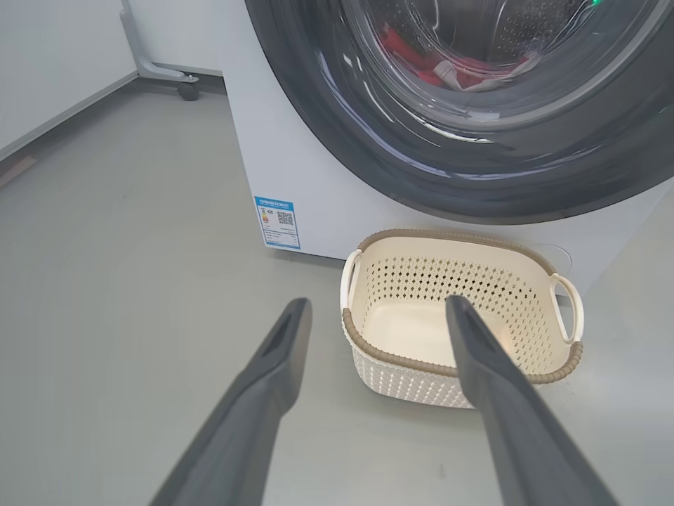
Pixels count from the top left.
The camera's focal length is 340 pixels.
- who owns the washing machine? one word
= Unknown
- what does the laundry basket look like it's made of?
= It looks like it's made of plastic.
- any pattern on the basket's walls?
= Yes, the walls are perforated with rows of small holes.
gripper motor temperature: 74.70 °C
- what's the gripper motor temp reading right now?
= 74.70 °C
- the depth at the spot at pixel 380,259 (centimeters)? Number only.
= 51.0
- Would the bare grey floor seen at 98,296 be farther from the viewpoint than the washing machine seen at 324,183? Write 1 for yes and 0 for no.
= 1
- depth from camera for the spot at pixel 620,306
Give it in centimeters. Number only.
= 56.3
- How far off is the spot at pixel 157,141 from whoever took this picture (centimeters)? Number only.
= 95.7
